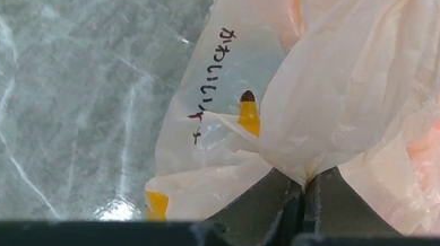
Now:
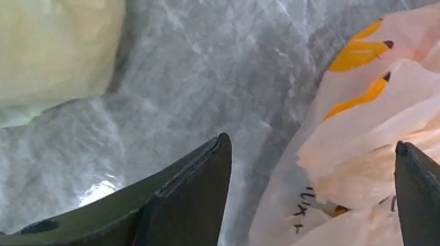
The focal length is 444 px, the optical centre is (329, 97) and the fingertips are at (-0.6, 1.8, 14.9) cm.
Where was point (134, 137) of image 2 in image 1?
[29, 42]
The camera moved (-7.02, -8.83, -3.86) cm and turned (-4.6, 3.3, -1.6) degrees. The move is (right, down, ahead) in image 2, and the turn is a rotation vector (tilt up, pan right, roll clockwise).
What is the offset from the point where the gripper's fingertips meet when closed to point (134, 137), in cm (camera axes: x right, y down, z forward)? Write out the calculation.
Match in image 1: (29, 42)
Lens distortion: small
Without the rotation = (29, 42) rotated by (4.6, -3.3, 1.6) degrees = (-12, -7)
Parallax in x = -12 - 134 = -146 px
Pixels from centre = -12 - 329 = -341 px
Depth = (focal length * move right - pixels from centre * move ahead) / parallax = (444 * (-7.02) - (-341) * (-3.86)) / (-146) = (-3116.88 - 1316.26) / (-146) = -4433.14 / (-146) = 30.4 cm
Right of the camera ~ -13.5 cm
Down from the camera ~ 2.7 cm
From the fingertips = (right, down, depth) - fingertips = (-13.5, 2.7, 30.4) - (-0.6, 1.8, 14.9) = (-12.9, 0.9, 15.5) cm
Between the fingers? no
